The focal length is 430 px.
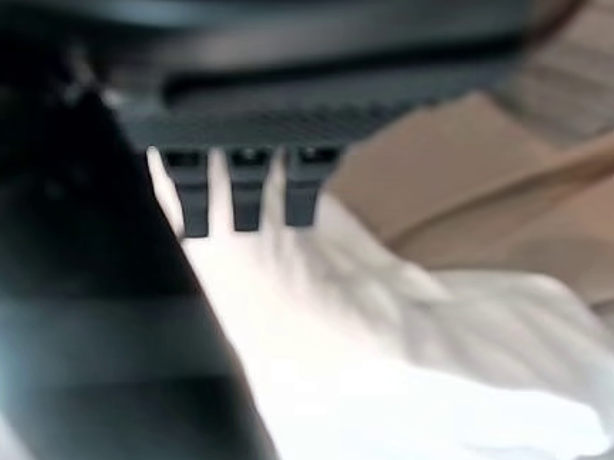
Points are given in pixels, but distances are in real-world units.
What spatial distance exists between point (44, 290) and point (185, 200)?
0.307 feet

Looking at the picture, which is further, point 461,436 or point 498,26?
point 461,436

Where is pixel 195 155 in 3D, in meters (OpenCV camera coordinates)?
(-0.034, -0.023, 0.127)

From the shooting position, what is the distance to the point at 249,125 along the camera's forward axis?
0.278 feet

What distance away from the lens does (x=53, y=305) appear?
0.056 meters

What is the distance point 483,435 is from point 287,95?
1.064 feet

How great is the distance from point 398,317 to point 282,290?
89 mm

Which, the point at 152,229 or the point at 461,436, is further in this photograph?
the point at 461,436

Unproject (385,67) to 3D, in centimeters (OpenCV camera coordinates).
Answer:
(1.1, -2.3, 6.5)

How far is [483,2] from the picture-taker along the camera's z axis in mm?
58

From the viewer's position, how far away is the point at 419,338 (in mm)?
293

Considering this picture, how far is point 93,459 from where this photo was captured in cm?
6.2

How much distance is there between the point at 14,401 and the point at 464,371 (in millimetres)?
277

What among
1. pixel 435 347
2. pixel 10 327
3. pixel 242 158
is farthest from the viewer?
pixel 435 347

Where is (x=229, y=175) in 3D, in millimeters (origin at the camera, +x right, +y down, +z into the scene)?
(-26, -18, 139)

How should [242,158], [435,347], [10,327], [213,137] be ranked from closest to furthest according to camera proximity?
[10,327]
[213,137]
[242,158]
[435,347]

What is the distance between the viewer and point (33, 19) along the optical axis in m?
0.048

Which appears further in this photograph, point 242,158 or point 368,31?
point 242,158

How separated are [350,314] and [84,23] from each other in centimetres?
27.5

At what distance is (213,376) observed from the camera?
0.238 feet

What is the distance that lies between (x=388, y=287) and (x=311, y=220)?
0.144 metres

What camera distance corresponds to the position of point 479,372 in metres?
0.287

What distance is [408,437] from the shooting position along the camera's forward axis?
0.324m
